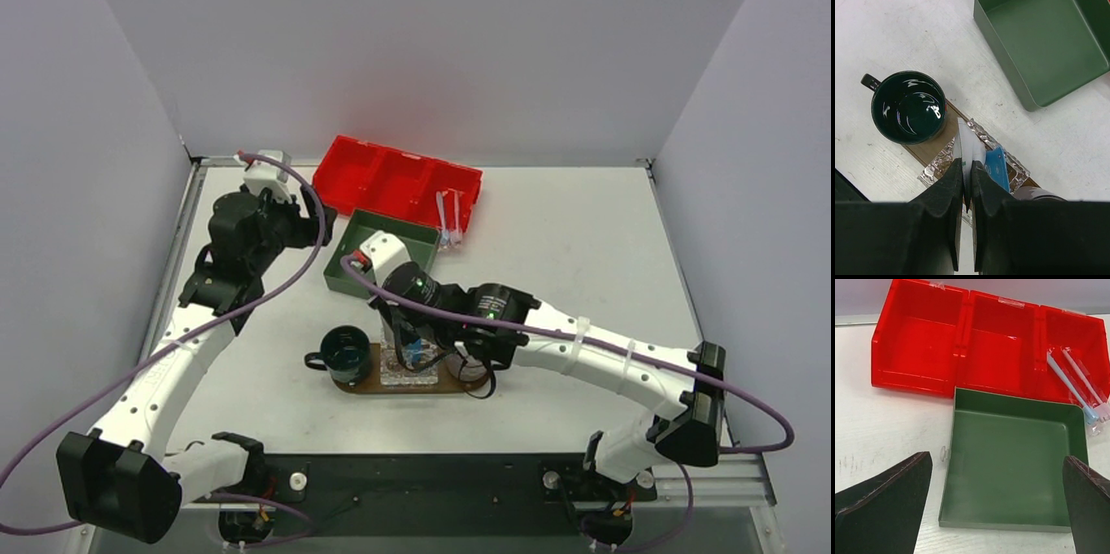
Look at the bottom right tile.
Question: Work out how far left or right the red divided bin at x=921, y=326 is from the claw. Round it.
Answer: 15 cm left.

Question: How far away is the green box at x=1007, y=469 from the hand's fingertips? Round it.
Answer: Roughly 30 cm.

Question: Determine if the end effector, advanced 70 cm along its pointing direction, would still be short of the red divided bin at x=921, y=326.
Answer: No.

